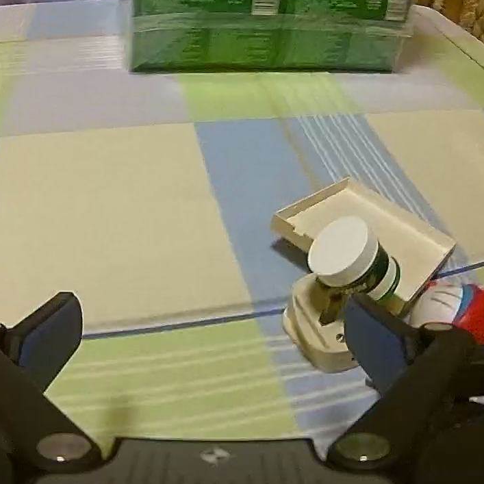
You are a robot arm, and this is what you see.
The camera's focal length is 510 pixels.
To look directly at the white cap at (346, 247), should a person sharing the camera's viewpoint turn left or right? Right.
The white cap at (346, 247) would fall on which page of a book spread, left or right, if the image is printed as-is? Right.
